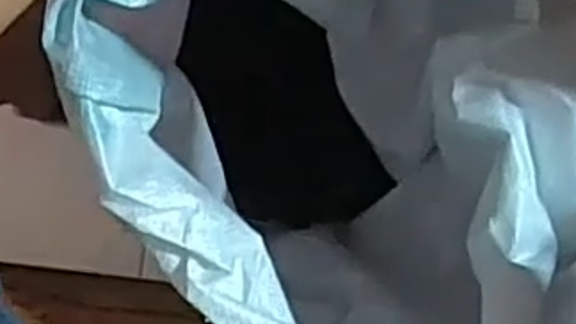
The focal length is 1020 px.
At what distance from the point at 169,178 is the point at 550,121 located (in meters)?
0.199

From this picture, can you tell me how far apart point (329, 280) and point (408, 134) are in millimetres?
128

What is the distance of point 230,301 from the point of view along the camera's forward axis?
425 mm

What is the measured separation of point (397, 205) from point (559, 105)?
0.701 feet

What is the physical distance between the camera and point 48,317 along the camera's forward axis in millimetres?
550

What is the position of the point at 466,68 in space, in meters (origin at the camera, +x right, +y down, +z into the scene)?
(0.085, -0.045, 0.499)

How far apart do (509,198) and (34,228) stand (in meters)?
0.506

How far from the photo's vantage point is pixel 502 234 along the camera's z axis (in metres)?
0.501

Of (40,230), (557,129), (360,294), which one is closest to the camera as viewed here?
(557,129)

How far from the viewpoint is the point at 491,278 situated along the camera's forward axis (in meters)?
0.494

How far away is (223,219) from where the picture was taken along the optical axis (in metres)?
0.431

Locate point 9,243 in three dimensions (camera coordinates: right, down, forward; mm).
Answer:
(-243, 71, 874)

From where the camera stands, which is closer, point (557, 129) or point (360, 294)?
point (557, 129)

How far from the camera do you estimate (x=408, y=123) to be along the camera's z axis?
658 millimetres

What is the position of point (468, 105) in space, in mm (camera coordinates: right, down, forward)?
(87, -27, 506)

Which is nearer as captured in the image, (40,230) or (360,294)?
(360,294)

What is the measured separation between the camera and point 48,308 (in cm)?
55.4

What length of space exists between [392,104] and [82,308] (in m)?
0.236

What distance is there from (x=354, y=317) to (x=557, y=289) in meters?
0.107

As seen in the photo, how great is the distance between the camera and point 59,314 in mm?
556

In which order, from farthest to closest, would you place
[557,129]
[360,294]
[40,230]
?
[40,230]
[360,294]
[557,129]

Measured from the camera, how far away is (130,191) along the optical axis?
413mm
